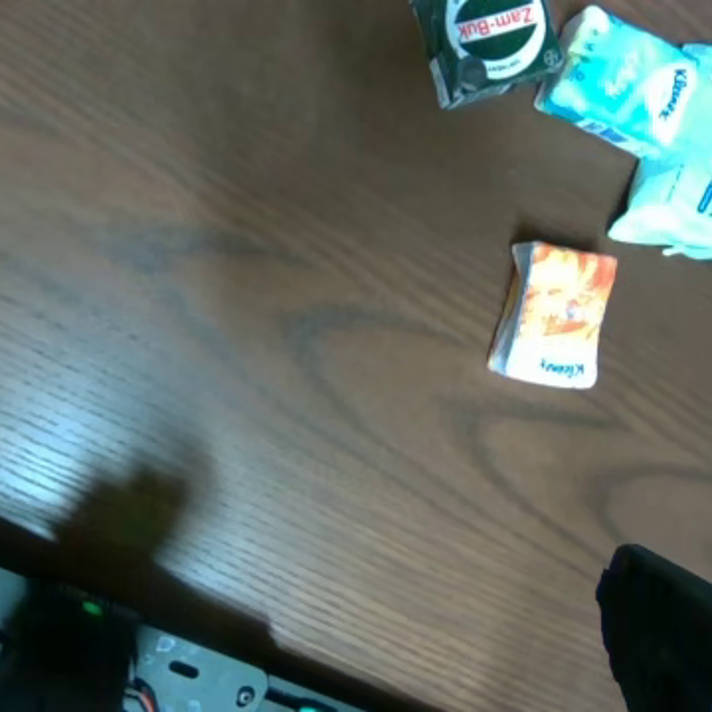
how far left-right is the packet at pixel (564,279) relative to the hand 145 mm to the right
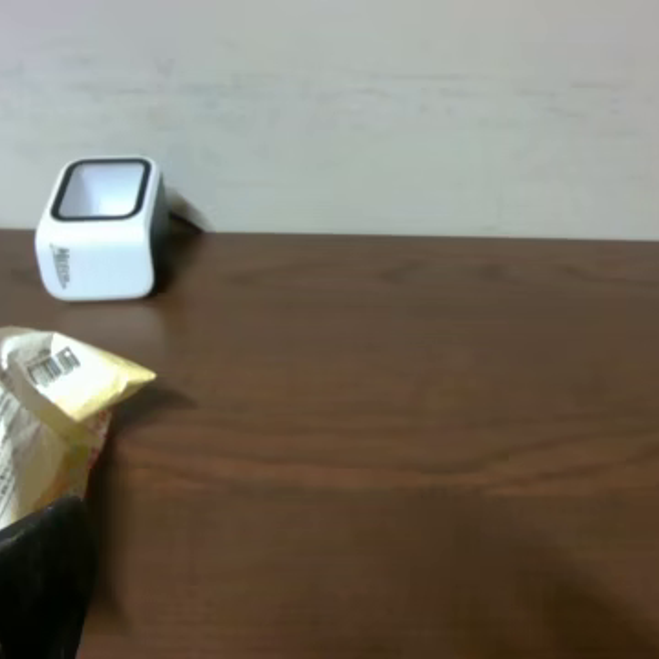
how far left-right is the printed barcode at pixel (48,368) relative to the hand 182 mm to the left
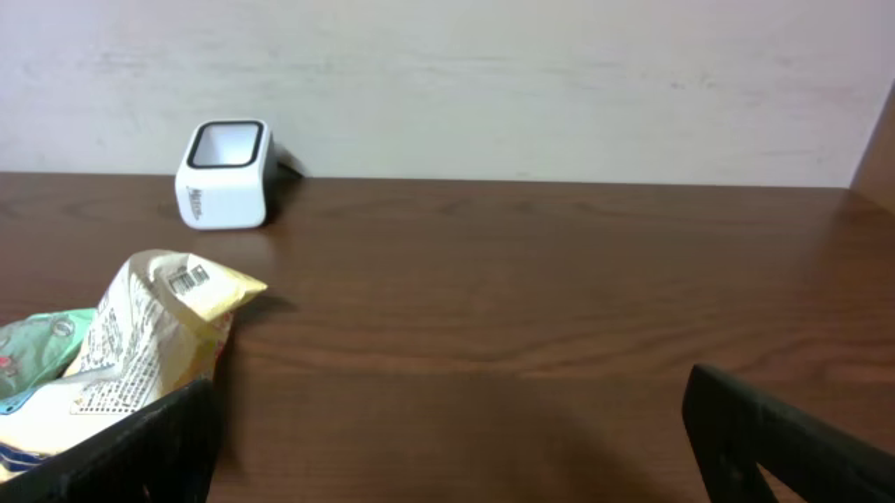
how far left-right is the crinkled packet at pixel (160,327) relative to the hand 159 mm to the left
